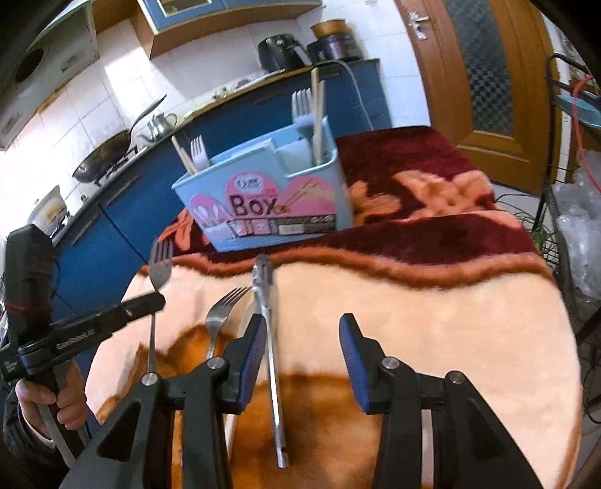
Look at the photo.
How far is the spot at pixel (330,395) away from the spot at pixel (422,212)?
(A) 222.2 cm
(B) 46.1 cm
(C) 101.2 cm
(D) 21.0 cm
(D) 21.0 cm
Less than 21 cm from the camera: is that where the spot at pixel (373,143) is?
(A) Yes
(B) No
(B) No
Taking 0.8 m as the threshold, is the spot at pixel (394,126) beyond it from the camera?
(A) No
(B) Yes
(B) Yes
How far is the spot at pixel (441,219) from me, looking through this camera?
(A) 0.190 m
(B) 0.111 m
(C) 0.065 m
(A) 0.190 m
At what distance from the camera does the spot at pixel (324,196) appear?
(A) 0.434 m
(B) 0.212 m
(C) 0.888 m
(B) 0.212 m
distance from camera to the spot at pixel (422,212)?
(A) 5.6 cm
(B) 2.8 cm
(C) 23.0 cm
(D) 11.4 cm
(C) 23.0 cm
